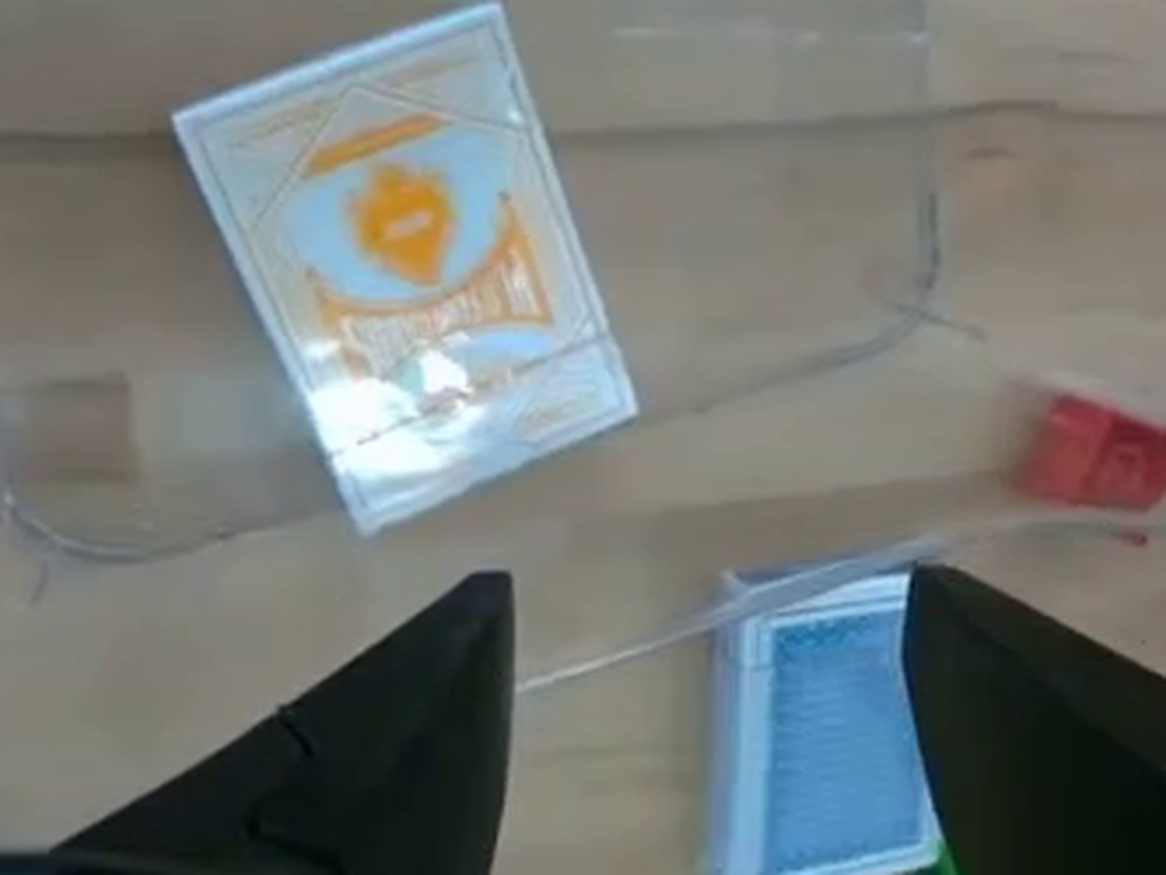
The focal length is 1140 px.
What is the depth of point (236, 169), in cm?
21.1
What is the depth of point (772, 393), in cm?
28.8
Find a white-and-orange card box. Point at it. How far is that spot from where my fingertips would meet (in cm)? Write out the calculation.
Where the fingertips would meet: pixel (723, 615), depth ≈ 11.0 cm
White-and-orange card box: pixel (372, 162), depth ≈ 21.9 cm
Ahead = object depth − fingertip depth = 21.9 − 11.0 = 10.9 cm
Right of the fingertips ≈ -5.8 cm
Down from the fingertips ≈ -6.8 cm
Straight-line distance = √(ahead² + right² + down²) = √(10.9² + (-5.8)² + (-6.8)²) = 14.1 cm
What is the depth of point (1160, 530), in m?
0.34
